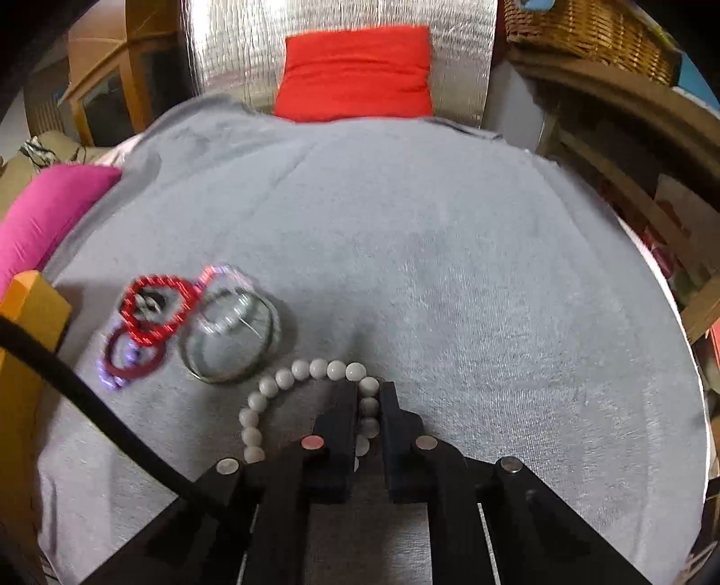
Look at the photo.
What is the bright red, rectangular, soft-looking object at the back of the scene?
It is a red cushion.
Could you check which is nearer to the camera, the point at [237, 332] or the point at [324, 279]?
point at [237, 332]
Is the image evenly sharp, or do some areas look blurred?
Some areas look blurred
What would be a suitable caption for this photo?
A black gripper reaches toward a beaded bracelet on a grey cloth, with more bracelets lying nearby.
Which one's further back, the grey blanket at [405, 234] or the point at [526, 173]?
point at [526, 173]
How far apart, point to point, are the point at [324, 279] and the grey blanket at [405, 234]? [centimetres] Roughly is fine.
8
